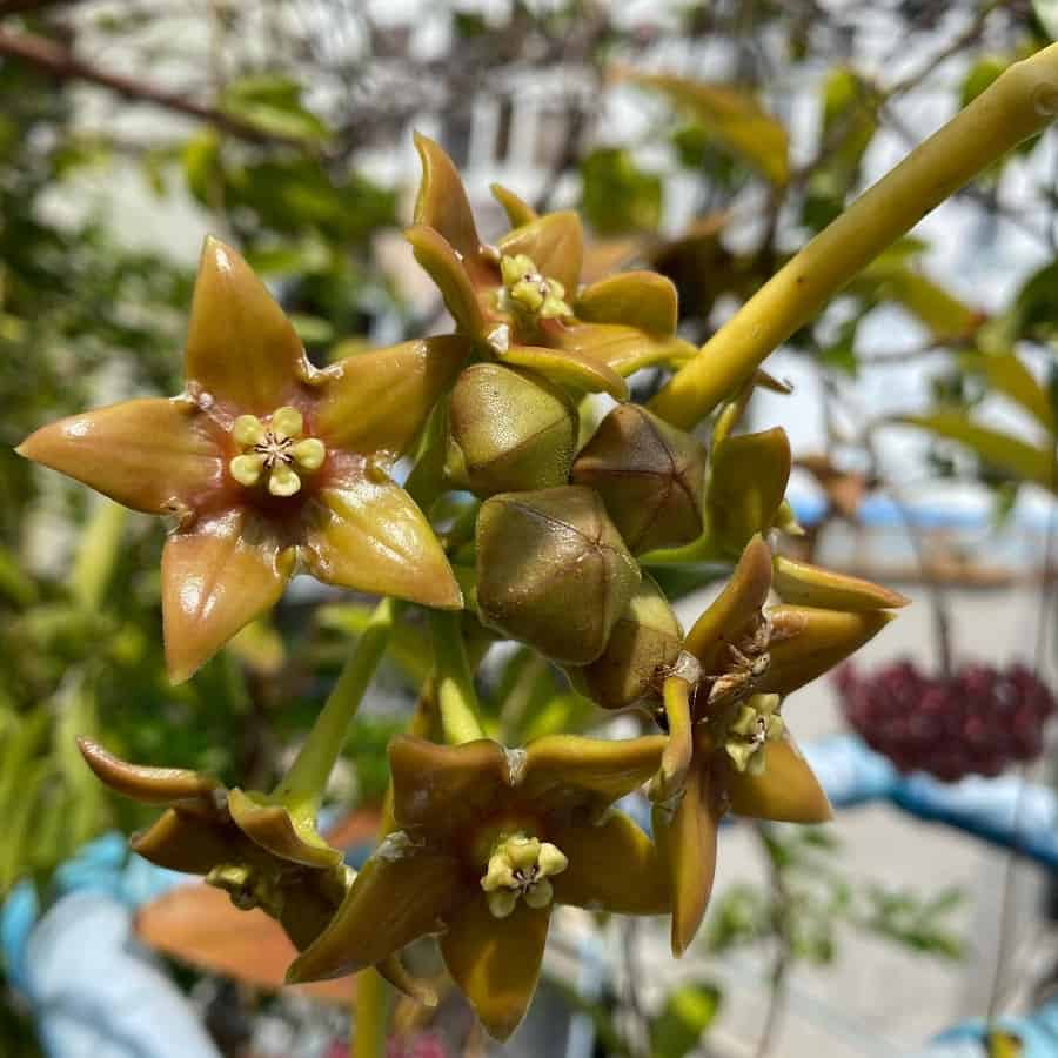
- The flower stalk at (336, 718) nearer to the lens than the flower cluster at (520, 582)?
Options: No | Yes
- No
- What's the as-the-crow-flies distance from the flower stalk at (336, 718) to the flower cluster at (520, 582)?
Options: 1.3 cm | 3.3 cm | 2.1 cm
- 3.3 cm
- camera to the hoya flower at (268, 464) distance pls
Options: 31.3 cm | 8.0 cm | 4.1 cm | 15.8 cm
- 15.8 cm
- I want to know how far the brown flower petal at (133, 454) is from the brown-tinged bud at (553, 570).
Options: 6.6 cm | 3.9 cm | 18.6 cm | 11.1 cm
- 3.9 cm
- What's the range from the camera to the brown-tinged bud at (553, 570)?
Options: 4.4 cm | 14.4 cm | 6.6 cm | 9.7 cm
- 14.4 cm
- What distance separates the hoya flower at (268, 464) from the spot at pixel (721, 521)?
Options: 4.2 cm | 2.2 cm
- 4.2 cm
